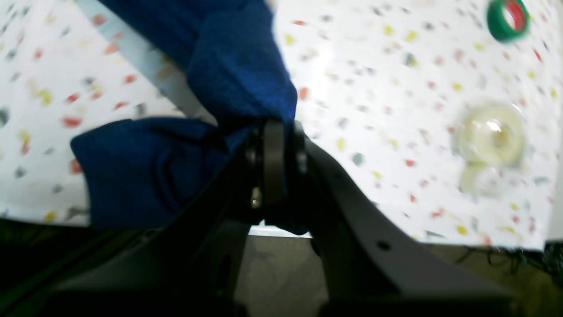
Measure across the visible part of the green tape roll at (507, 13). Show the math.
True span ≈ 4.4 cm
Edge pixels: (487, 21), (529, 21)
Span in the image = 529 − 487 = 42 px
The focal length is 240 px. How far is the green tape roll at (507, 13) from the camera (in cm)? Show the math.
Depth = focal length × true span / span in the image = 240 × 4.4 / 42 = 25.1 cm
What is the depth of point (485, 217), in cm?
26.5
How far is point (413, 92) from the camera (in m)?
0.244
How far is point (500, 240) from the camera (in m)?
0.269
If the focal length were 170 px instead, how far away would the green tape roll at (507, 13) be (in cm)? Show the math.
Depth = focal length × true span / span in the image = 170 × 4.4 / 42 = 17.8 cm
